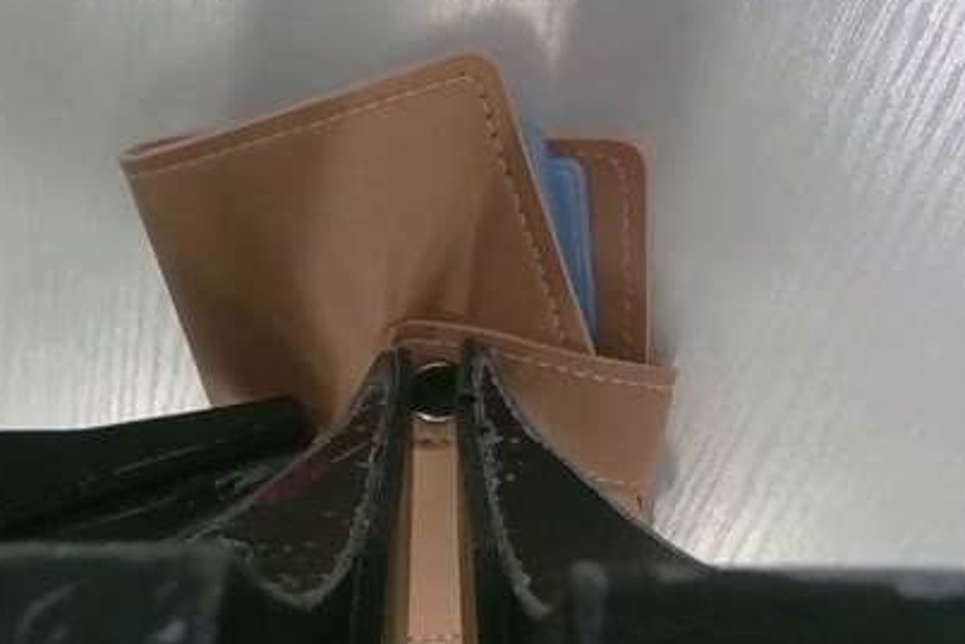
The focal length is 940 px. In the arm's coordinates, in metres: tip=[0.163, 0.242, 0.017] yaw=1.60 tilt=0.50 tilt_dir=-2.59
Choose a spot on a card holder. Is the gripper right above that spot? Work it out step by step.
Card holder: at (355, 221)
Spot straight below the gripper: (459, 331)
Gap right in the picture: about -0.015 m
Gap up in the picture: about 0.020 m
Picture right, in the arm's axes = (cos(yaw), sin(yaw)) = (cos(1.60), sin(1.60)) = (-0.029, 1.000)
Picture up, in the arm's axes = (-sin(yaw), cos(yaw)) = (-1.000, -0.029)
Move = gap right * picture right + gap up * picture up = -0.015 * (-0.029, 1.000) + 0.020 * (-1.000, -0.029) = (-0.020, -0.016) m
Goal = tip + move = (0.163, 0.242) + (-0.020, -0.016) = (0.143, 0.226) m
Distance to move = sqrt((-0.020)^2 + (-0.016)^2) = 0.026 m
Lined up (within 0.02 m)? 0.026 >= 0.02, so no
